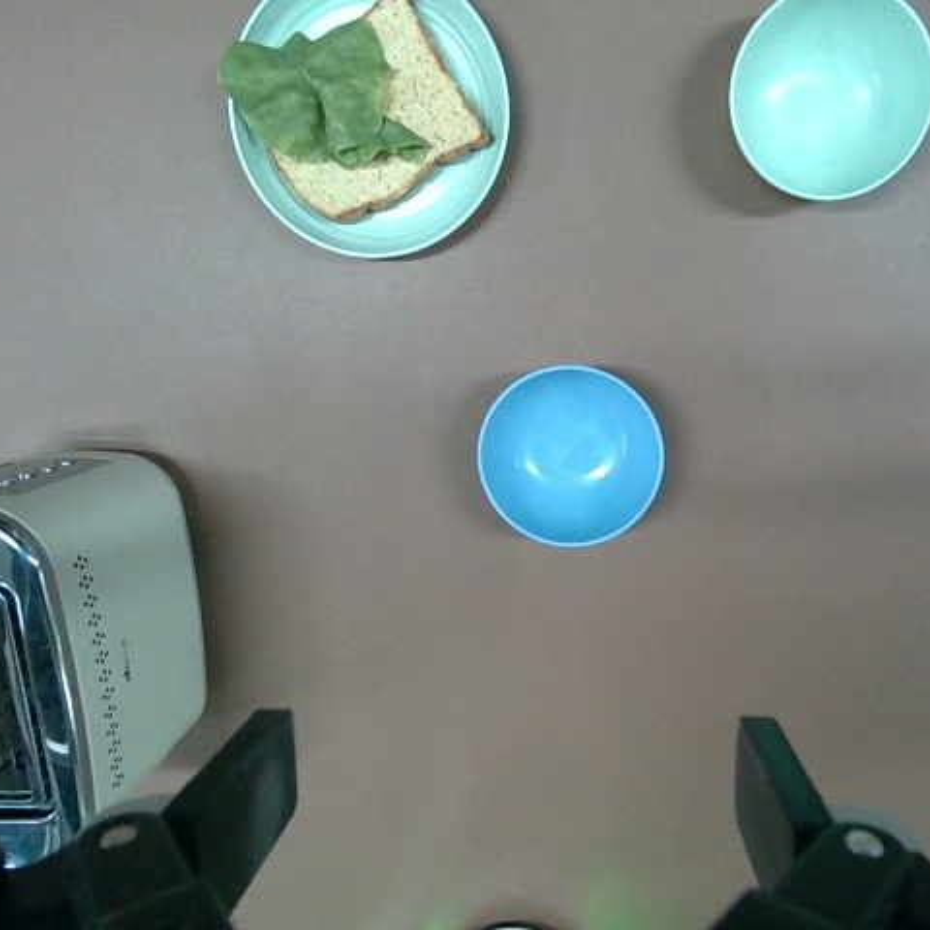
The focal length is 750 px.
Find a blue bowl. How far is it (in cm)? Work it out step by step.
Location: (568, 450)
Edge pixels: (479, 456), (663, 456)
Size in the image = 663 - 479 = 184 px
Real size ≈ 13.8 cm
Depth = focal length · real size / size in the image = 750 · 13.8 / 184 = 56.2 cm
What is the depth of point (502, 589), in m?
0.63
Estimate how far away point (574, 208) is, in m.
0.56
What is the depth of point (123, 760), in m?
0.52
